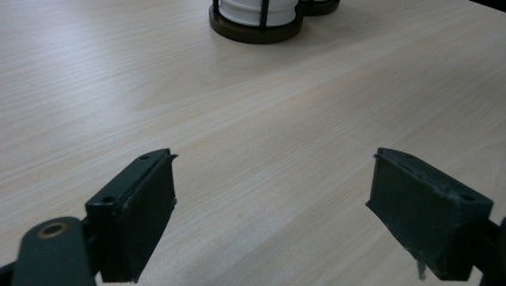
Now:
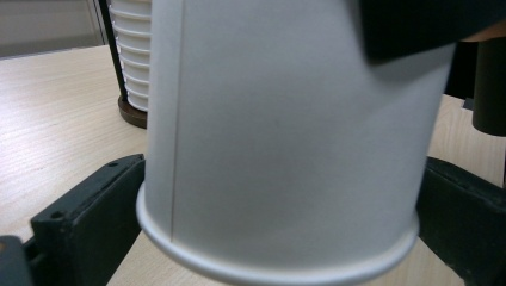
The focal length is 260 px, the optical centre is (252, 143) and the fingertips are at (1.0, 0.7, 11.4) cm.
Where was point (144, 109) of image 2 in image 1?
[244, 22]
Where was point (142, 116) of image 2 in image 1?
[239, 28]
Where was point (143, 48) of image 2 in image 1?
out of view
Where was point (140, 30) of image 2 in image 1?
out of view
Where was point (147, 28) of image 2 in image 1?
out of view
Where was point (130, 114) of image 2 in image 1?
[222, 25]
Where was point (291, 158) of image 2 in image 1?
out of view
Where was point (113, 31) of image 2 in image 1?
out of view
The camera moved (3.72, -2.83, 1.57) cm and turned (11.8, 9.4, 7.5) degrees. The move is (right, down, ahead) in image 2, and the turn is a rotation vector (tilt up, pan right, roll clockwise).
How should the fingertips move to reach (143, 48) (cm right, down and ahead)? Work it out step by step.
In image 1: out of view, so can't triangulate
Depth: about 22.8 cm
Right of the camera: about -9.7 cm
Down from the camera: about -8.4 cm
From the fingertips = (right, down, depth) - fingertips = (-9.7, -8.4, 22.8) - (1.0, 0.7, 11.4) = (-10.7, -9.1, 11.4) cm
Between the fingers? no
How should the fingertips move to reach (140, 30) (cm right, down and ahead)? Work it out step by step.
In image 1: out of view, so can't triangulate
Depth: about 22.0 cm
Right of the camera: about -9.6 cm
Down from the camera: about -9.7 cm
From the fingertips = (right, down, depth) - fingertips = (-9.6, -9.7, 22.0) - (1.0, 0.7, 11.4) = (-10.6, -10.4, 10.6) cm
Between the fingers? no
